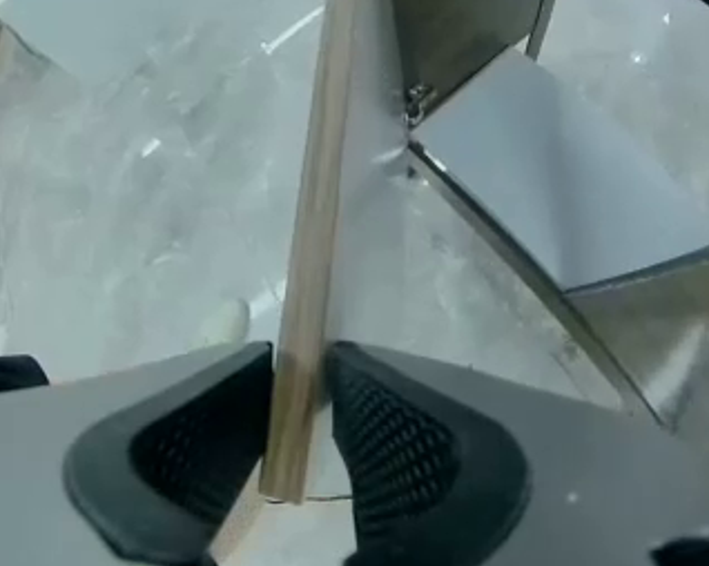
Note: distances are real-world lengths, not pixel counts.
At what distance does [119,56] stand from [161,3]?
12.11 inches

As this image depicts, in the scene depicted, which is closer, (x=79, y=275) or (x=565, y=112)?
(x=565, y=112)

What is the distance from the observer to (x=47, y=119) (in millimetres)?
1133

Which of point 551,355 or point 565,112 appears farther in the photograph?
point 551,355

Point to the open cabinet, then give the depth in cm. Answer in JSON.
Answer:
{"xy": [605, 181], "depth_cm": 49.5}

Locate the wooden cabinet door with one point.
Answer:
(328,47)

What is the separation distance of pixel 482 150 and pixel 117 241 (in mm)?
1075

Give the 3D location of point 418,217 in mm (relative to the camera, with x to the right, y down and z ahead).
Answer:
(149, -147, 772)

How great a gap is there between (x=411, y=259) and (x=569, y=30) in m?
0.80

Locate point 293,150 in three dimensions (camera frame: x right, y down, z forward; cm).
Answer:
(-16.3, -35.4, 85.0)

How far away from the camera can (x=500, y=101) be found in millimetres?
535

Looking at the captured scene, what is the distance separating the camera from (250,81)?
0.91 meters

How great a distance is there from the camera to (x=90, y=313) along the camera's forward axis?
0.93m

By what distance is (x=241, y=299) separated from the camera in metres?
0.84

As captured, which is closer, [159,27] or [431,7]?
[431,7]

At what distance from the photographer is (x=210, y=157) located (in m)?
0.90

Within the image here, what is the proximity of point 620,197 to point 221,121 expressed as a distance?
1031 mm

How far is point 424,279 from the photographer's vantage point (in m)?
0.76

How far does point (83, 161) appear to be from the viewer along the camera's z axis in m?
1.03
